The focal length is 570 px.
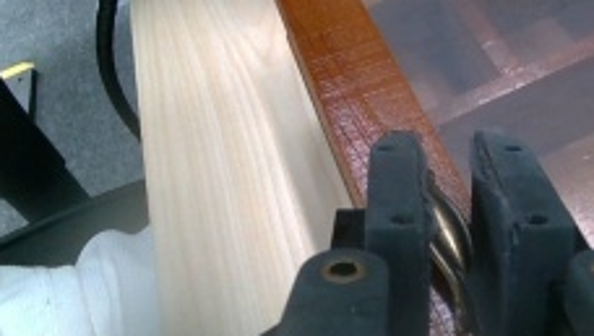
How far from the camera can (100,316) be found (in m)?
0.338

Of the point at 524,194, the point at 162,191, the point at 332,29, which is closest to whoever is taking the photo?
the point at 524,194

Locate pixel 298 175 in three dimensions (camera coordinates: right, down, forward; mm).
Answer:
(2, 3, 254)

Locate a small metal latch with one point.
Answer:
[444, 240]

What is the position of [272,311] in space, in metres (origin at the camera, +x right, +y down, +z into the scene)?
(-0.008, 0.055, 0.226)

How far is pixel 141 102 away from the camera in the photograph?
315 millimetres

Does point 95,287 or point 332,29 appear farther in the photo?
point 95,287

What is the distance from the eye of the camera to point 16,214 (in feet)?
4.322

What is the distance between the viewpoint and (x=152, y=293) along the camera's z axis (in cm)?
33.7

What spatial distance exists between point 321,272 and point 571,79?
0.141 meters

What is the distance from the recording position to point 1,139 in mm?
457

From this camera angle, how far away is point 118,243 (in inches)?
14.78

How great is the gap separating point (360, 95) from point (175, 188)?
0.441ft

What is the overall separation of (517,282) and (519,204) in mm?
11

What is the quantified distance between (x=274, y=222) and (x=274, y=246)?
1.1 centimetres

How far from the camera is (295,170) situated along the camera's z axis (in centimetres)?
25.6

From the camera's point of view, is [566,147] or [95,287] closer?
[566,147]

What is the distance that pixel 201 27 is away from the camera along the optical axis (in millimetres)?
328
